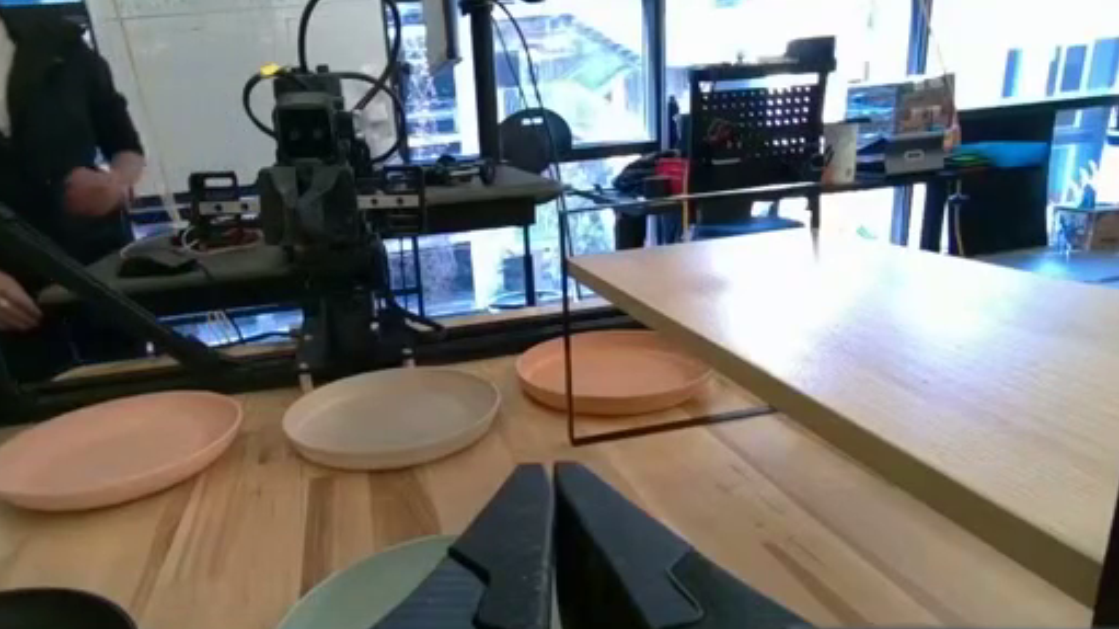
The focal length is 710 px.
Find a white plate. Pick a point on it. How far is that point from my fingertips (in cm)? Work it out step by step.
Where the fingertips would meet: at (553, 492), depth ≈ 10.9 cm
White plate: at (395, 419), depth ≈ 63.6 cm
Ahead = object depth − fingertip depth = 63.6 − 10.9 = 52.7 cm
Right of the fingertips ≈ -9.0 cm
Down from the fingertips ≈ 2.5 cm
Straight-line distance = √(ahead² + right² + down²) = √(52.7² + (-9.0)² + 2.5²) = 53.5 cm
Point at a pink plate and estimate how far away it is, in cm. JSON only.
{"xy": [108, 454], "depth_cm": 61.1}
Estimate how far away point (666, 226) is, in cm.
244.1
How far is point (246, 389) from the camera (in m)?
0.74
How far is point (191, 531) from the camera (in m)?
0.48
